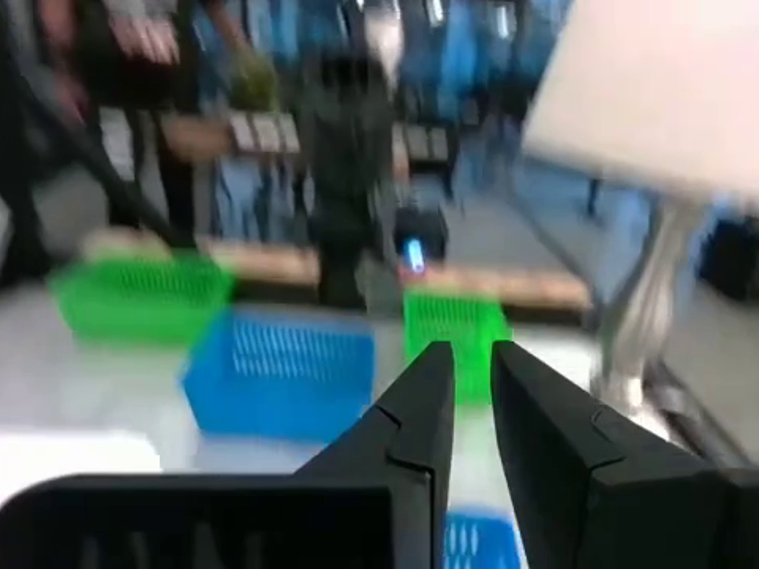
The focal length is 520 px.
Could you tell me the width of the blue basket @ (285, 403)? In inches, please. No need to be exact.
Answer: 6 in
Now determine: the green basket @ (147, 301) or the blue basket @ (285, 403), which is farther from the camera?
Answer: The green basket
